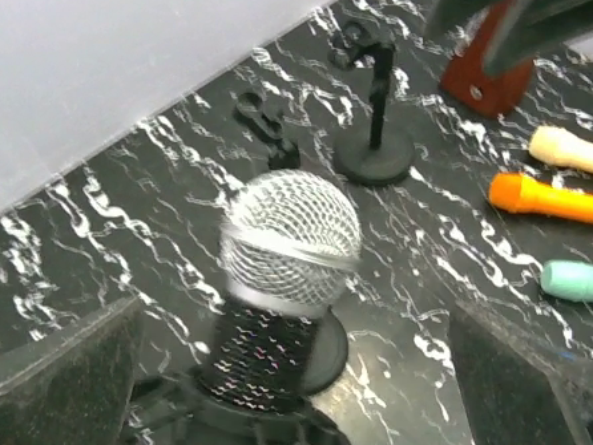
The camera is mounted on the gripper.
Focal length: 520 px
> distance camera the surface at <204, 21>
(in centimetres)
roughly 76.9 centimetres
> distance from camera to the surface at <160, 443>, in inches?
roughly 21.4 inches
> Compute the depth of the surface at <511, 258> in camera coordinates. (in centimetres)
roughly 65.4 centimetres
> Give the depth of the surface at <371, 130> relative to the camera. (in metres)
roughly 0.706 metres
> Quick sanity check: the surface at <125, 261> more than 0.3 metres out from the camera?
yes
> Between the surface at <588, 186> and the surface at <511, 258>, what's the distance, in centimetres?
roughly 17.2 centimetres
